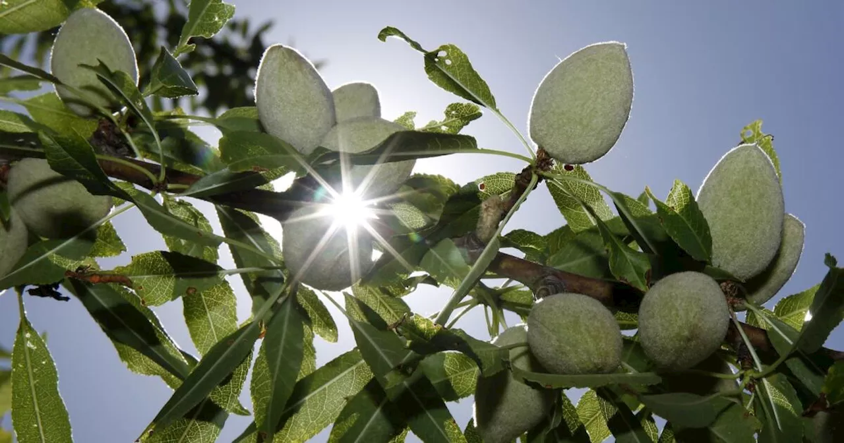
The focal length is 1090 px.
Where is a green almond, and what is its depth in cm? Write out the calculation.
Location: (744, 210)
Endpoints: (742, 144), (745, 279)
Apparent span = √((745 − 742)² + (279 − 144)²) = 135 px
Actual span ≈ 3.8 cm
Distance = focal length × actual span / apparent span = 1090 × 3.8 / 135 = 30.7 cm
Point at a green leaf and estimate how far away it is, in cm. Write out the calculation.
Location: (398, 149)
Endpoints: (229, 166), (476, 141)
Apparent span = √((476 − 229)² + (166 − 141)²) = 248 px
Actual span ≈ 6.5 cm
Distance = focal length × actual span / apparent span = 1090 × 6.5 / 248 = 28.6 cm
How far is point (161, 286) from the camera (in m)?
0.328
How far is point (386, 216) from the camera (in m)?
0.312
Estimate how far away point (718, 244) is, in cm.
30.7
